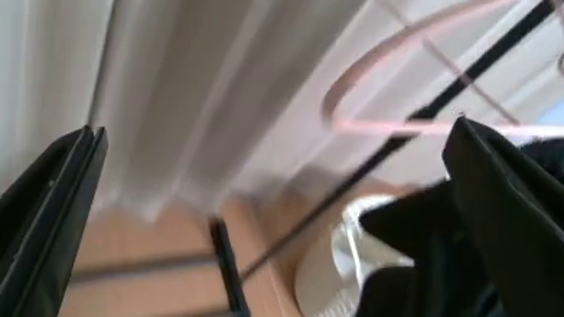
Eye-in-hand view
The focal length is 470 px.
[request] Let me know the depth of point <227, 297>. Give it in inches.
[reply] ~52.1 inches
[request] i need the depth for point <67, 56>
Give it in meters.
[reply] ~0.760 meters
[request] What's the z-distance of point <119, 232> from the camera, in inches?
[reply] ~51.0 inches
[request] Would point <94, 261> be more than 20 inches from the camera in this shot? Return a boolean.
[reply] true
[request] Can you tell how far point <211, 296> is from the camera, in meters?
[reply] ~1.305 meters
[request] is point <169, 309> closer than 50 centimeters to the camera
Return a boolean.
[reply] false
